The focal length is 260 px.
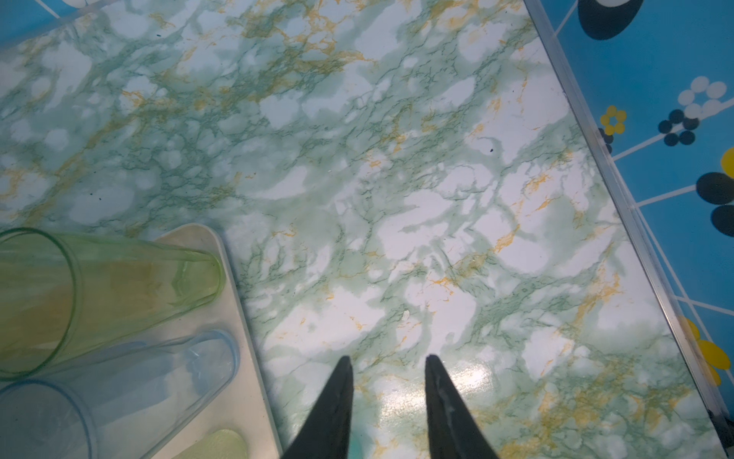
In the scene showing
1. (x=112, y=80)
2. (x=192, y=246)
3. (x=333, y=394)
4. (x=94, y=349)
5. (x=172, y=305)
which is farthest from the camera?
(x=112, y=80)

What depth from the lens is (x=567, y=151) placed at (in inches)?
11.01

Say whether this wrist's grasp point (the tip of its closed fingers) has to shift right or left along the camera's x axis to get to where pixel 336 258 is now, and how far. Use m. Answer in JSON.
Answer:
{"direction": "left", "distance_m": 0.049}

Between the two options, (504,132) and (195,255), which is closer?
(195,255)

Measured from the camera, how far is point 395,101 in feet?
0.976

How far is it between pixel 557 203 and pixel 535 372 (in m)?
0.163

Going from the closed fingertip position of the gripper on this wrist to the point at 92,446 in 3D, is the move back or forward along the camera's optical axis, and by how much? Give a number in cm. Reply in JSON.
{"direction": "forward", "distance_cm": 5.0}

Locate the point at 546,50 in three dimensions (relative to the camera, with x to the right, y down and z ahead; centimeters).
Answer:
(19.1, -18.7, 29.7)

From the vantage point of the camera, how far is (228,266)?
282 millimetres

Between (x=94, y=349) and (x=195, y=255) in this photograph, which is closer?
(x=94, y=349)

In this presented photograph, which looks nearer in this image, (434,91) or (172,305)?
(172,305)

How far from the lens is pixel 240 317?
275mm

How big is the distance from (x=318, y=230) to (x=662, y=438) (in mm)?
387

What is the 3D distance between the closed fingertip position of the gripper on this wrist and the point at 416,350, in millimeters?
189

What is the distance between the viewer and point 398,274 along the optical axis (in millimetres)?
276

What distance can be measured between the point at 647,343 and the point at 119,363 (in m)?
0.453

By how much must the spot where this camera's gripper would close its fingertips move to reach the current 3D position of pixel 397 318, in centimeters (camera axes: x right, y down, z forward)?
(1.7, 4.2, 17.6)

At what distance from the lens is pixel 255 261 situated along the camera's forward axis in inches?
11.28

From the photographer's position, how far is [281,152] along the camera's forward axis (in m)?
0.298

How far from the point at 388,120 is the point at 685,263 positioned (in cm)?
33.3

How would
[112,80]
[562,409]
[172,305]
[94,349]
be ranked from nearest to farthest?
[94,349]
[172,305]
[562,409]
[112,80]

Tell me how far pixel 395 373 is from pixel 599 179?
0.288m

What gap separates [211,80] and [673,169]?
0.511m

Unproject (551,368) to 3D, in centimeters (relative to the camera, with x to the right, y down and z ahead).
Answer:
(17.0, 13.5, 25.7)

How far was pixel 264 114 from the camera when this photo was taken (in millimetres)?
305

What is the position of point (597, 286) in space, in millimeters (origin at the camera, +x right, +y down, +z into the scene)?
(220, 59, 262)

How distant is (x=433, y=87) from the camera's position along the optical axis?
0.975 feet
